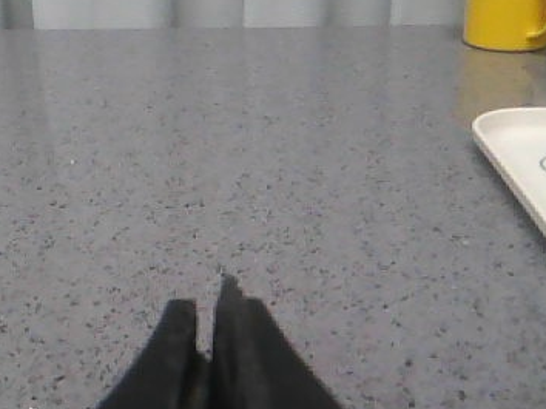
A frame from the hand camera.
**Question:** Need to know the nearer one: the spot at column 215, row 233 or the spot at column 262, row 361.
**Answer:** the spot at column 262, row 361

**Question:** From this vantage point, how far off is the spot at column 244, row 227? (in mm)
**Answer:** 338 millimeters

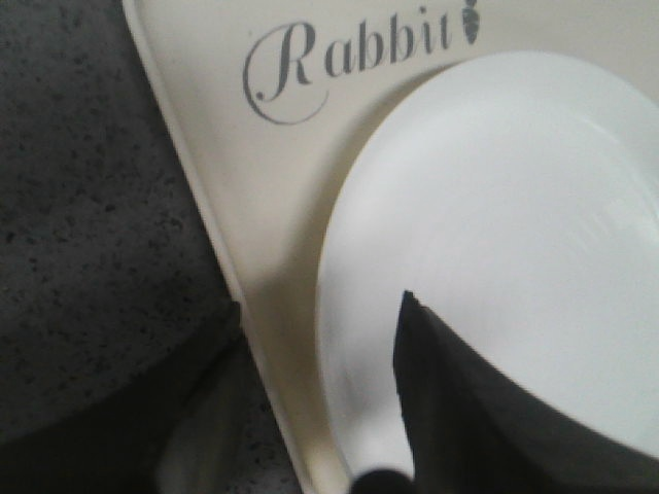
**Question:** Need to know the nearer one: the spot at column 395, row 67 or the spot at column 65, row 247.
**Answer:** the spot at column 65, row 247

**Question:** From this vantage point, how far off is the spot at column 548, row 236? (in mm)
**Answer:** 194 millimeters

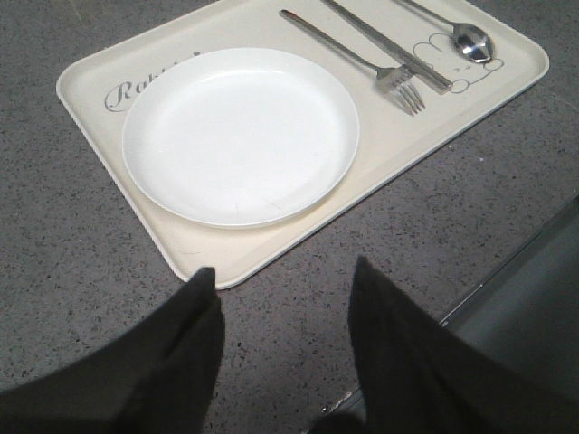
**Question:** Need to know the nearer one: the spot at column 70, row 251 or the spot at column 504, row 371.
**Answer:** the spot at column 504, row 371

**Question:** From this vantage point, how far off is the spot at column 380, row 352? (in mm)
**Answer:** 100 millimeters

